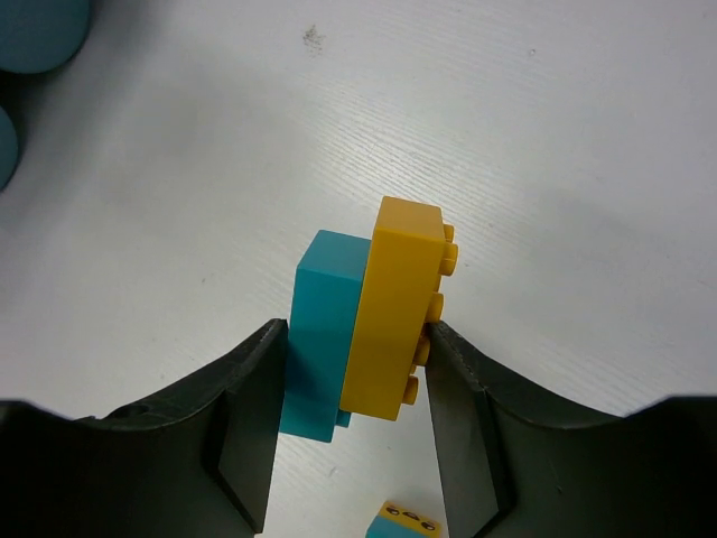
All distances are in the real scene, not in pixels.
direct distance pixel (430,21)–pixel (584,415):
10.5 inches
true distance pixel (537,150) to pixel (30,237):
14.5 inches
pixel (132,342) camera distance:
11.7 inches
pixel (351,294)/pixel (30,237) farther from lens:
Pixel (30,237)
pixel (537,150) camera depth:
9.5 inches
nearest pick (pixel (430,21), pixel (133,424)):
Pixel (133,424)
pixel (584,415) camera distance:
2.7 inches
